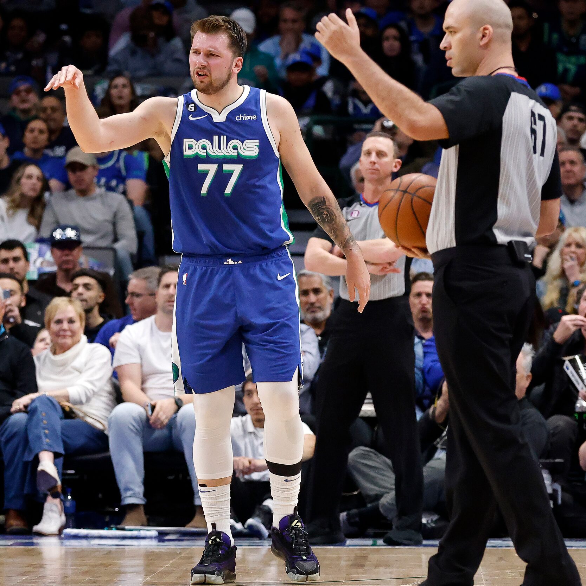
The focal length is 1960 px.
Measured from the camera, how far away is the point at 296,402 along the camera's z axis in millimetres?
8491

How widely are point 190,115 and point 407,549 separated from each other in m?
2.89

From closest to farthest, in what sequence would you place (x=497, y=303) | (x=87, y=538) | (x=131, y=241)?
(x=497, y=303)
(x=87, y=538)
(x=131, y=241)

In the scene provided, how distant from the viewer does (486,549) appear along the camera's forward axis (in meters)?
10.3

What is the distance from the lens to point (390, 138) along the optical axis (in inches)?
464

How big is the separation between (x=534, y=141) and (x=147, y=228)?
40.5 ft

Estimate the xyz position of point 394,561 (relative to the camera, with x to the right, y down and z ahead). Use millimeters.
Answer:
(487, 1282, 9365)

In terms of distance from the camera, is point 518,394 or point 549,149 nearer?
point 549,149

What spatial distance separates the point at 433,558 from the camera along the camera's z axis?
7.03 meters

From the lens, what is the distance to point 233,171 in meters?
8.37

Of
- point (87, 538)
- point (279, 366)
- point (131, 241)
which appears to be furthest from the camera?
point (131, 241)

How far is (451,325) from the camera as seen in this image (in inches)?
269

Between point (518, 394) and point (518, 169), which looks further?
point (518, 394)

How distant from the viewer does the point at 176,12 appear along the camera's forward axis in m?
26.2

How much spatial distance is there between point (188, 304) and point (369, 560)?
1756 millimetres

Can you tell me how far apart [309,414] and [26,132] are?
851 cm

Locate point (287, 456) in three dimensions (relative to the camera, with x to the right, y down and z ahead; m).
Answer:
(-0.02, 0.72, 8.61)

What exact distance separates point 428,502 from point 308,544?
3986 millimetres

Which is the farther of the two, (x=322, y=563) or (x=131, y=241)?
(x=131, y=241)

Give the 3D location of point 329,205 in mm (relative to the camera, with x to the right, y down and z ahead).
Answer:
(160, -391, 8720)

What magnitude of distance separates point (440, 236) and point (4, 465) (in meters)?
6.82

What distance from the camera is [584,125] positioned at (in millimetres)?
19382

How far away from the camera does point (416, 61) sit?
913 inches
